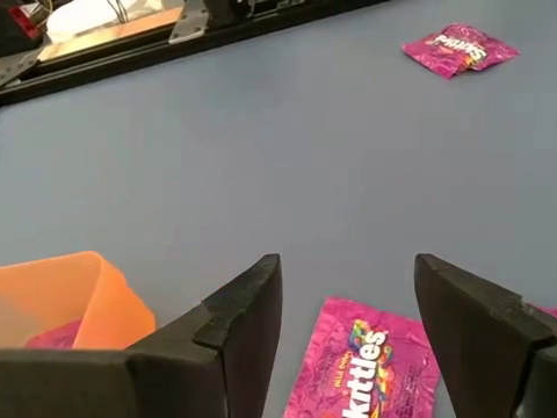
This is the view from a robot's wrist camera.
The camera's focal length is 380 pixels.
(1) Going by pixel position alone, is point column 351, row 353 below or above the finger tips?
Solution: Below
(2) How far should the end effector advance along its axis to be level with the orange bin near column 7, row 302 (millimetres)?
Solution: 117 millimetres
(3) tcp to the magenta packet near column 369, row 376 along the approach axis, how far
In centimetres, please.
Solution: 6.1 centimetres
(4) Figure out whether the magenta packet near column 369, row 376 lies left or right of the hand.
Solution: Right
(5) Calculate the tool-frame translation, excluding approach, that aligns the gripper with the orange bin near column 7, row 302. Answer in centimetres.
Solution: Left by 21.6 centimetres; down by 8.6 centimetres
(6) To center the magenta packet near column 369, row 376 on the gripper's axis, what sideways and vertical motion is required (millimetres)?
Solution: Right by 19 millimetres; down by 94 millimetres
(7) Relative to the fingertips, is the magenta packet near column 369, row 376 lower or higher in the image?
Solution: Lower
